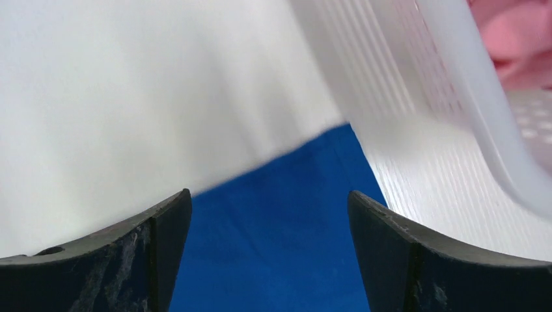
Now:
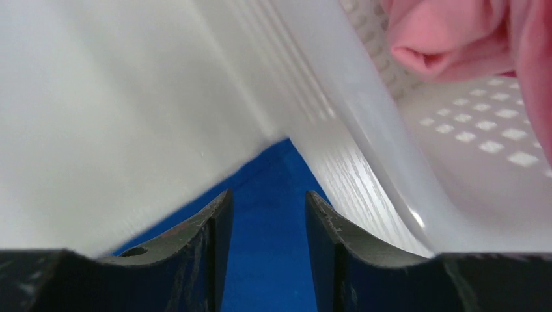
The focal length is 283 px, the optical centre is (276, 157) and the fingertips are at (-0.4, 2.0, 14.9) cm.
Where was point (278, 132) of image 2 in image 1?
[337, 118]
